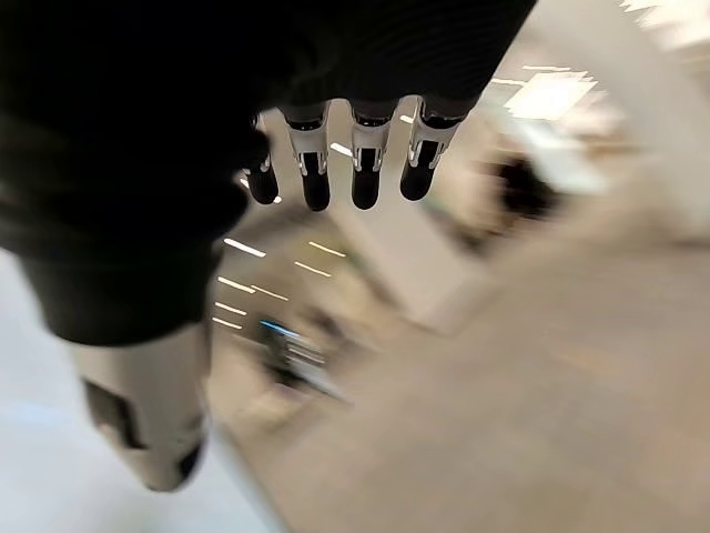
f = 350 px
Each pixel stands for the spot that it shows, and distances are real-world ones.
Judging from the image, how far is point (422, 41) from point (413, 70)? Somewhere around 0.7 cm.
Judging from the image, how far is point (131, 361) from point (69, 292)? Somewhere around 3.1 cm.
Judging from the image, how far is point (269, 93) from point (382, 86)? Somewhere around 3.5 cm.
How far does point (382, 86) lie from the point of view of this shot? Roughly 8.1 cm from the viewpoint.
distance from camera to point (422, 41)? Its depth is about 6.9 cm.
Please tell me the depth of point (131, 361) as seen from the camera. Its depth is about 10.1 cm.
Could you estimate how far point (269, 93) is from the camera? 5.8 cm from the camera.
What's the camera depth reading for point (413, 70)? It's about 7.6 cm away.
